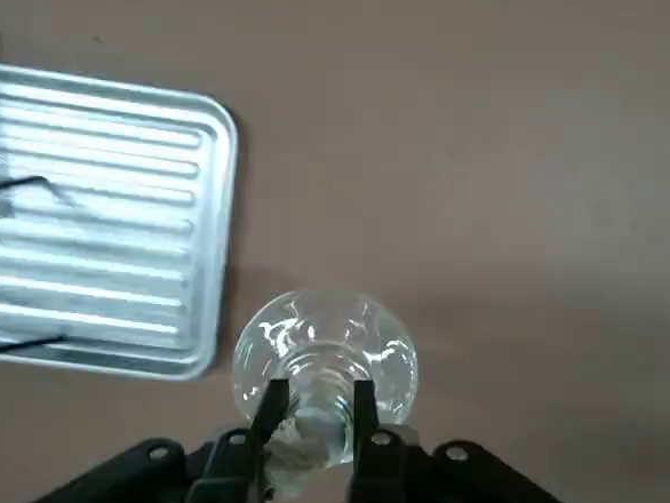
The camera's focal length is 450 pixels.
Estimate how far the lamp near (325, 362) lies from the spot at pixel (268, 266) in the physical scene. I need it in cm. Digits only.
16.2
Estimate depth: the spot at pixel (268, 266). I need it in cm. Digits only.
31.9
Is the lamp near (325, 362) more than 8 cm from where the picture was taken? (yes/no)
Yes.
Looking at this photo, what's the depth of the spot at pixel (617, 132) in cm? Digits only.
31.0
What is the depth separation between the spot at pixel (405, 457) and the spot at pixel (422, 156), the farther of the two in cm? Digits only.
21.2
